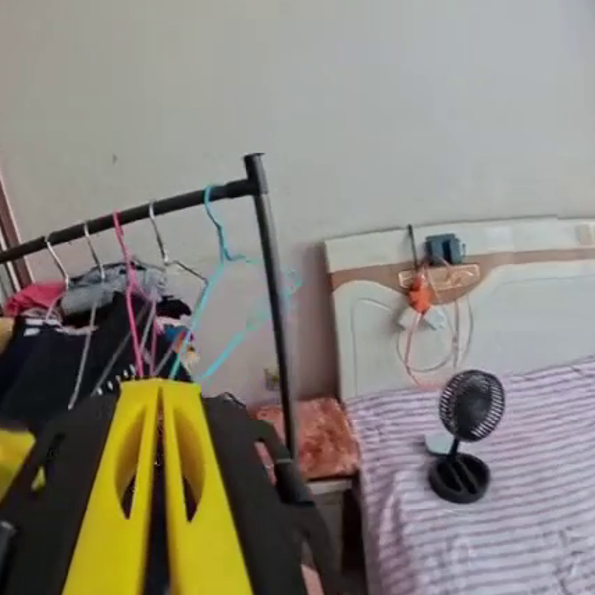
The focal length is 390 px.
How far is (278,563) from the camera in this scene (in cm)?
6.1

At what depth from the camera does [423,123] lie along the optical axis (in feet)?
4.08

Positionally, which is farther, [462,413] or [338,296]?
[338,296]

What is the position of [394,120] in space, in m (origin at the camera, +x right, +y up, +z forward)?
(0.335, 0.564, 1.236)

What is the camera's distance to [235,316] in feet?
4.38

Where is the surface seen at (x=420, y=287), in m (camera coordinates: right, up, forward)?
(0.397, 0.043, 1.278)

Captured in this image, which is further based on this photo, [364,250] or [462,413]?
[364,250]

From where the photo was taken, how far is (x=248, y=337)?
136.9cm

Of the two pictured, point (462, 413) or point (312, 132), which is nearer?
point (462, 413)

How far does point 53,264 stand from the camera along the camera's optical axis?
1209 mm

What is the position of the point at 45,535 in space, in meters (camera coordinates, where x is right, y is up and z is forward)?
(-0.044, -0.043, 0.051)

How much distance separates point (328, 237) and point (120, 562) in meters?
1.28

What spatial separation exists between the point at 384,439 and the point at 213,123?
43.17 inches

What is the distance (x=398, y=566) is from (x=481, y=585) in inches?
7.82

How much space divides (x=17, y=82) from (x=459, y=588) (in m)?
1.91

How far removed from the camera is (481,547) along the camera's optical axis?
75.8 centimetres

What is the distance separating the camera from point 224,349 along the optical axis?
1.36m

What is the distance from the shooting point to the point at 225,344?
135.9cm

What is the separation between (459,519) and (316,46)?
4.507ft

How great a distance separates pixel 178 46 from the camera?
1119 millimetres

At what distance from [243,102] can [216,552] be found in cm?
131.9
